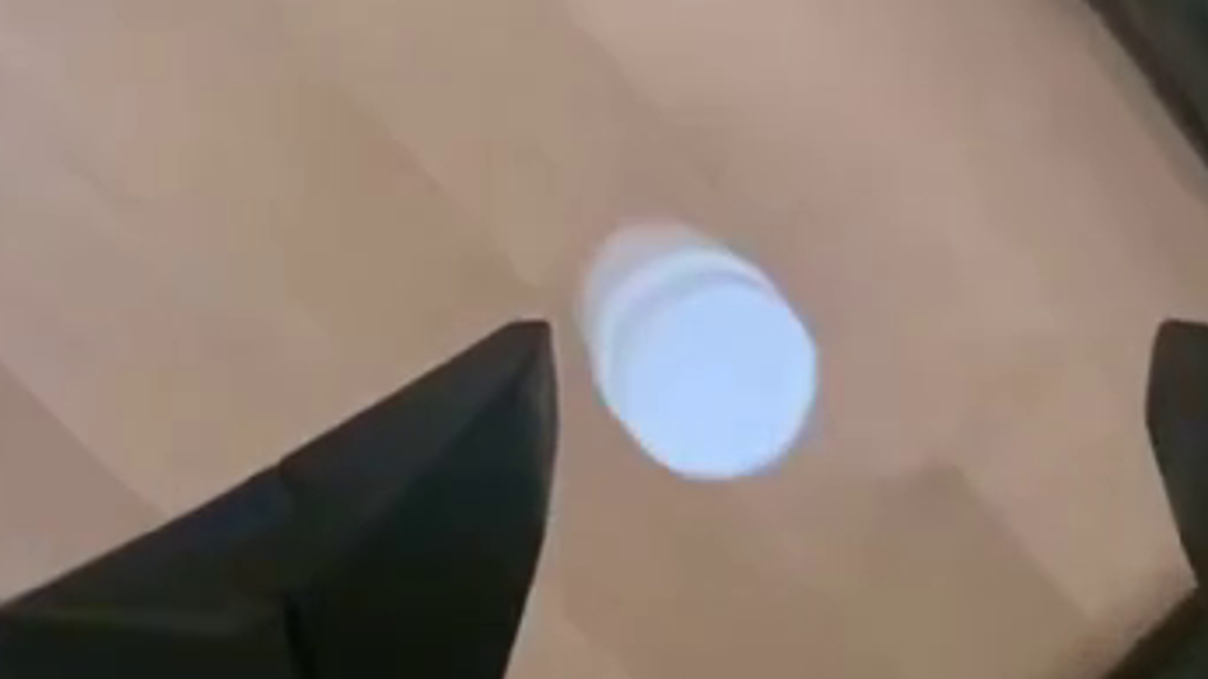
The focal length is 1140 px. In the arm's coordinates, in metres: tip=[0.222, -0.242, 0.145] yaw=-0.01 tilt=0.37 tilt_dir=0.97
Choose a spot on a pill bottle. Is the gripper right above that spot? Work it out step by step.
Pill bottle: at (702, 351)
Spot straight below the gripper: (642, 251)
Error right in the picture ≈ 0.005 m
Error up in the picture ≈ -0.015 m
Picture right, in the arm's axes = (cos(yaw), sin(yaw)) = (cos(-0.01), sin(-0.01)) = (1.000, -0.010)
Picture up, in the arm's axes = (-sin(yaw), cos(yaw)) = (0.010, 1.000)
Move = error right * picture right + error up * picture up = 0.005 * (1.000, -0.010) + (-0.015) * (0.010, 1.000) = (0.005, -0.015) m
Goal = tip + move = (0.222, -0.242) + (0.005, -0.015) = (0.227, -0.257) m
Length of the move = sqrt(0.005^2 + (-0.015)^2) = 0.016 m
Lined up (within 0.02 m)? 0.016 < 0.02, so yes
